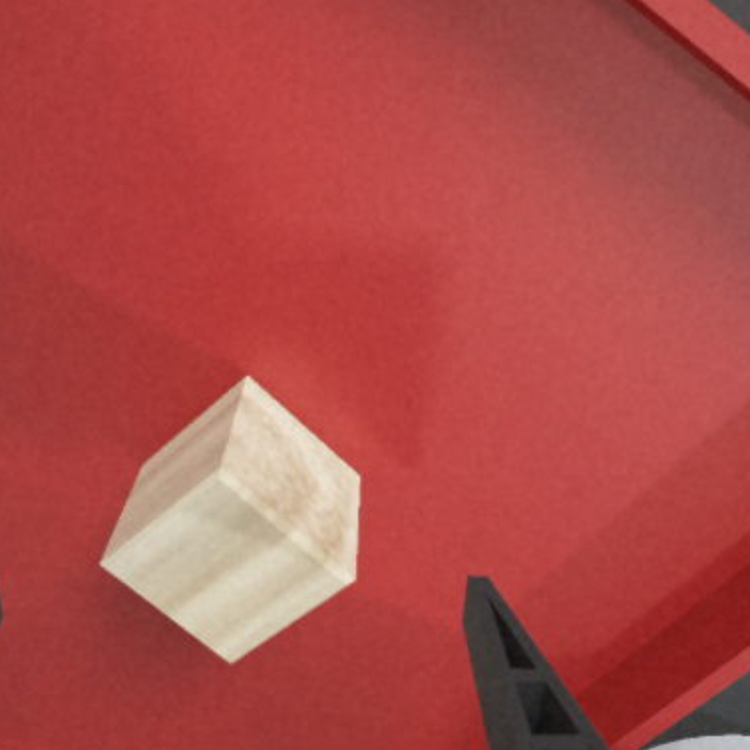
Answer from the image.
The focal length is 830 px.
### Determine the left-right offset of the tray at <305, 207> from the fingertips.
Right: 1.2 centimetres

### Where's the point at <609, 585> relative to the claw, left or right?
Right

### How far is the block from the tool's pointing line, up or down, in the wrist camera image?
Up: 1.2 centimetres

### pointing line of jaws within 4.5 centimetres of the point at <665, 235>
No

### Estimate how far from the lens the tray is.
13.6 centimetres

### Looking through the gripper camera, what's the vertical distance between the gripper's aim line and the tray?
Up: 5.5 centimetres

